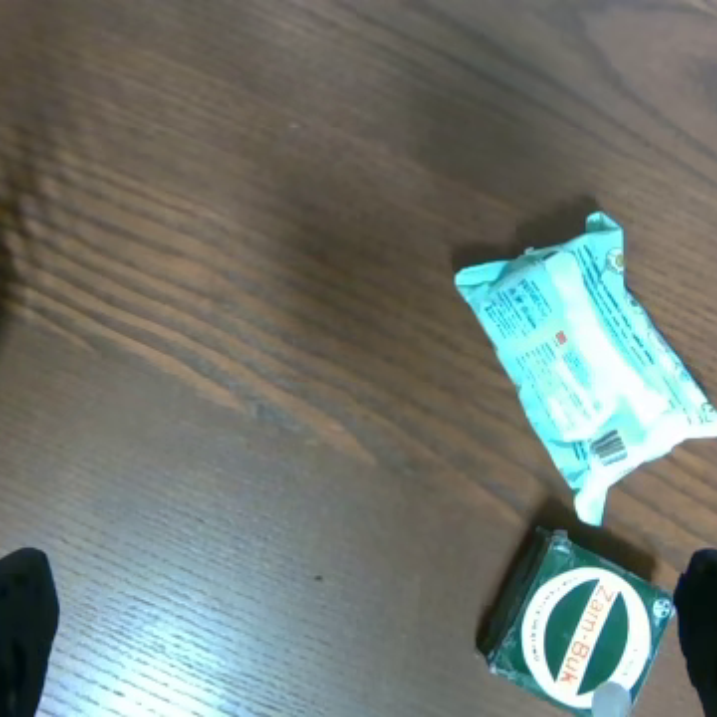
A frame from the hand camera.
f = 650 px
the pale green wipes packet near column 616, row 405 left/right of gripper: Right
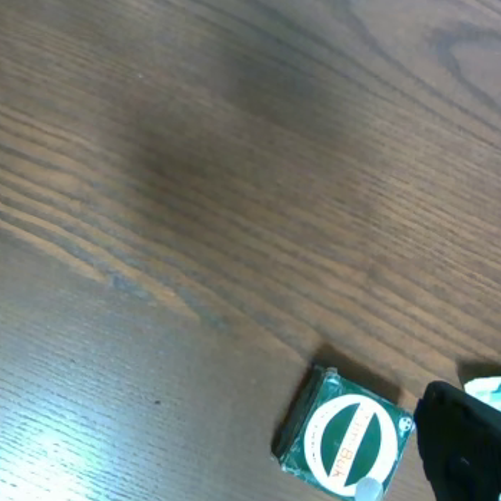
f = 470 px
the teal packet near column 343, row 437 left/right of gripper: Right
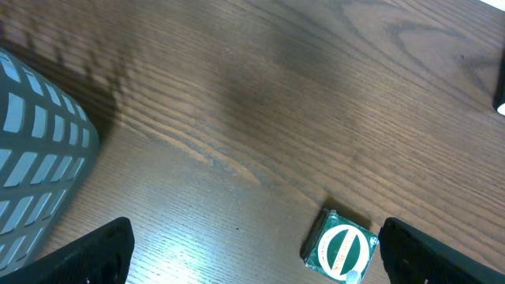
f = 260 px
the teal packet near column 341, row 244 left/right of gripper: Right
